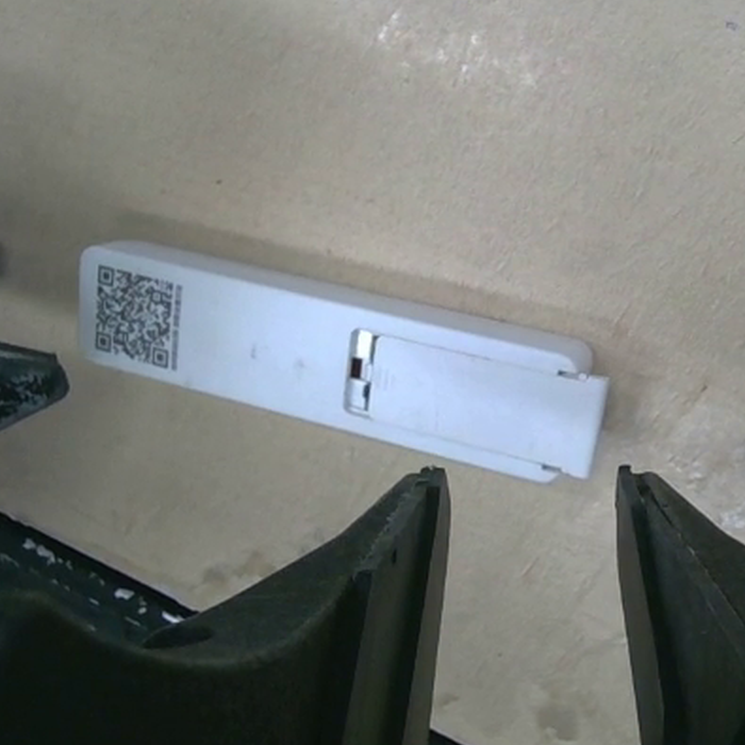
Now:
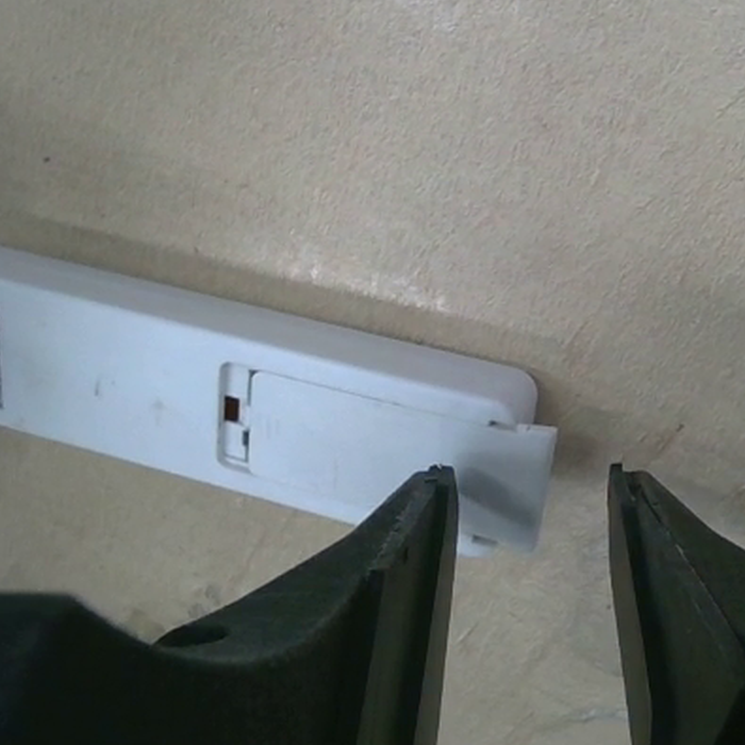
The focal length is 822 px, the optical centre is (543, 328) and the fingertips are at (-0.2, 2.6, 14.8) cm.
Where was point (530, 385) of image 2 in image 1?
[588, 352]
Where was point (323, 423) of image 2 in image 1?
[430, 376]
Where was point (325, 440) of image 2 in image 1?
[432, 389]
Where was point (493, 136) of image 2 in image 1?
[563, 162]
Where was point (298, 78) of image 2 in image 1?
[417, 120]
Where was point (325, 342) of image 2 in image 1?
[431, 316]
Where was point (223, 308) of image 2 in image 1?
[351, 292]
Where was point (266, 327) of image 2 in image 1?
[386, 304]
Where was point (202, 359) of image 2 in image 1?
[337, 327]
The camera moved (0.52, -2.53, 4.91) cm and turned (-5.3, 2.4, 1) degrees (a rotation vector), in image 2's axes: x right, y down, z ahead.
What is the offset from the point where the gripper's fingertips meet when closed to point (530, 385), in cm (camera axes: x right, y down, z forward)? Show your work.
Same point in image 1: (588, 352)
Lens distortion: small
With the camera's turn undone = (588, 352) rotated by (5.3, -2.4, -1) degrees = (553, 275)
Disparity in y = 275 - 385 = -110 px
Pixels from centre = 275 - 328 = -53 px
Depth = (focal length · move down - pixels from centre · move ahead) / disparity = (822 · (-2.53) - (-53) · 4.91) / (-110) = (-2079.66 - (-260.23)) / (-110) = -1819.43 / (-110) = 16.5 cm
Right of the camera = (x - centre x) · depth / focal length = (530 - 543) · 16.5 / 822 = -0.3 cm
Down from the camera = (y - centre y) · depth / focal length = (385 - 328) · 16.5 / 822 = 1.1 cm
Offset = (right, down, depth) - fingertips = (-0.3, 1.1, 16.5) - (-0.2, 2.6, 14.8) = (-0.1, -1.5, 1.7) cm
Between the fingers? no
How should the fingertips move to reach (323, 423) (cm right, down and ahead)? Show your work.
Same point in image 1: (430, 376)
Lens distortion: small
With the camera's turn undone = (430, 376) rotated by (5.3, -2.4, -1) degrees = (395, 302)
Disparity in y = 302 - 423 = -121 px
Pixels from centre = 302 - 328 = -26 px
Depth = (focal length · move down - pixels from centre · move ahead) / disparity = (822 · (-2.53) - (-26) · 4.91) / (-121) = (-2079.66 - (-127.66)) / (-121) = -1952 / (-121) = 16.1 cm
Right of the camera = (x - centre x) · depth / focal length = (323 - 543) · 16.1 / 822 = -4.3 cm
Down from the camera = (y - centre y) · depth / focal length = (423 - 328) · 16.1 / 822 = 1.9 cm
Offset = (right, down, depth) - fingertips = (-4.3, 1.9, 16.1) - (-0.2, 2.6, 14.8) = (-4.1, -0.7, 1.3) cm
Between the fingers? maybe
